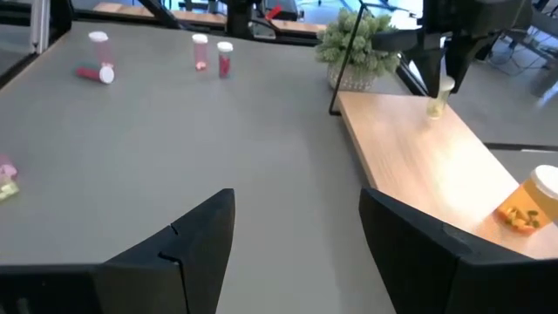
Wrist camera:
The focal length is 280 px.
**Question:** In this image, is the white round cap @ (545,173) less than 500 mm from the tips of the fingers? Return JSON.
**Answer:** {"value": true}

